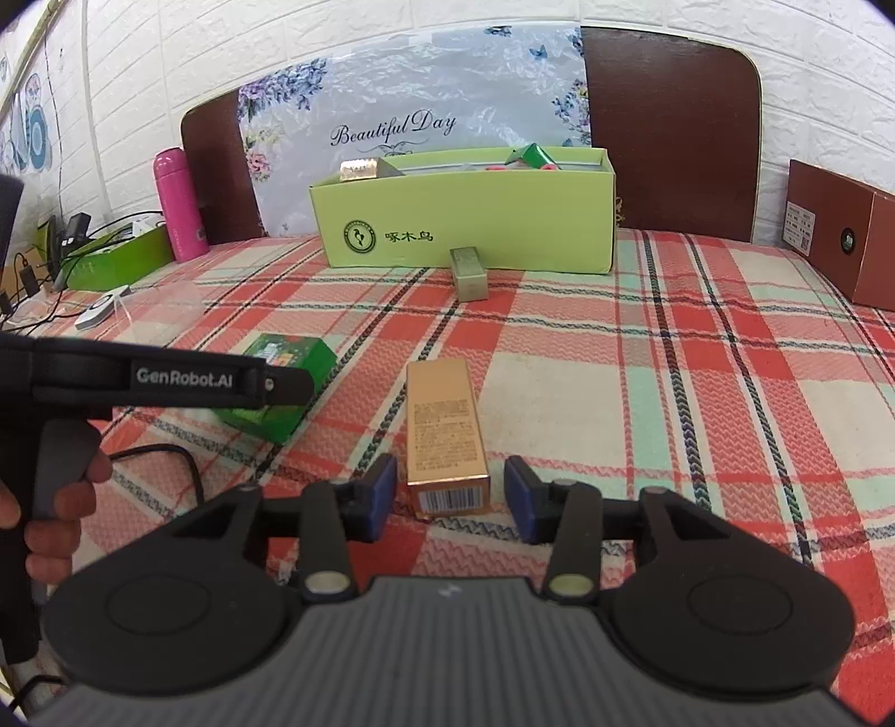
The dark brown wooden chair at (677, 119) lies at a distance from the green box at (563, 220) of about 0.228 m.
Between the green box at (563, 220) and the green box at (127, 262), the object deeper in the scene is the green box at (127, 262).
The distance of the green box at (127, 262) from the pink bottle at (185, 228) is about 0.115 m.
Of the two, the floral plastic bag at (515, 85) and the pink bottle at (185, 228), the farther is the pink bottle.
